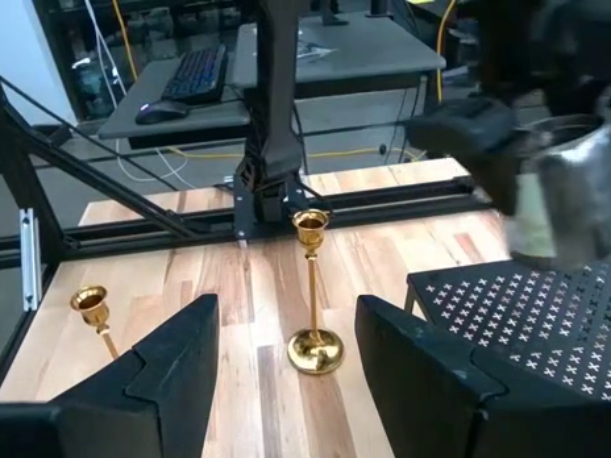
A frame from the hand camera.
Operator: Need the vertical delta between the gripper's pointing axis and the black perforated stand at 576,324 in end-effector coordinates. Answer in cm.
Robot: 12.6 down
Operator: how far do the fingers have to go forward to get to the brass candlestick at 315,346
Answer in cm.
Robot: 33.0
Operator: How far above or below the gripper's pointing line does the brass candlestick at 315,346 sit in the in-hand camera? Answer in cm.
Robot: 24.2 down
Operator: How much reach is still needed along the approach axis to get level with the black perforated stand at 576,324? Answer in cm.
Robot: 19.2
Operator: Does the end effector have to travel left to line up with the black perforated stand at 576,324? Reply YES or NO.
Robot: NO.
